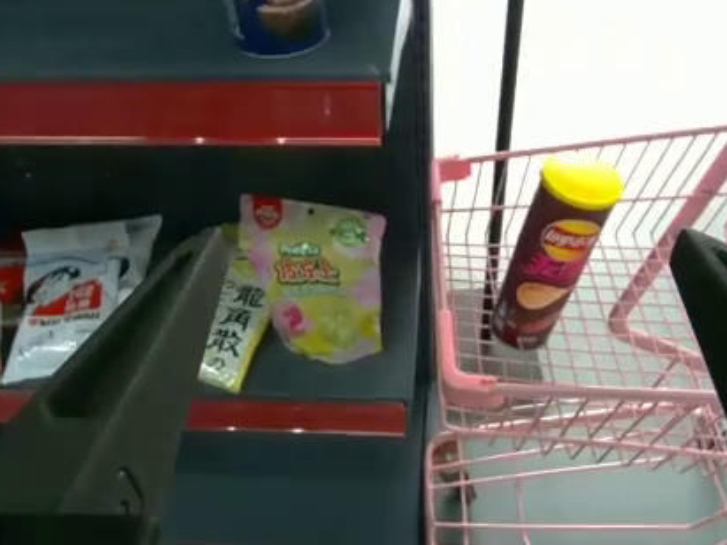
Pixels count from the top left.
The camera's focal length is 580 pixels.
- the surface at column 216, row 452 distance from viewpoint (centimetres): 108.4
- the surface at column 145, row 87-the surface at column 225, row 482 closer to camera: surface at column 145, row 87
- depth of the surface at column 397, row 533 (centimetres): 96.4
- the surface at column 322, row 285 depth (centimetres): 66.0
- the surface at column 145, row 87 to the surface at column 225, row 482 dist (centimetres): 82.5
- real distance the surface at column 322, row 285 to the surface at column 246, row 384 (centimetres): 16.4
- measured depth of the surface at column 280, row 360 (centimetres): 73.5
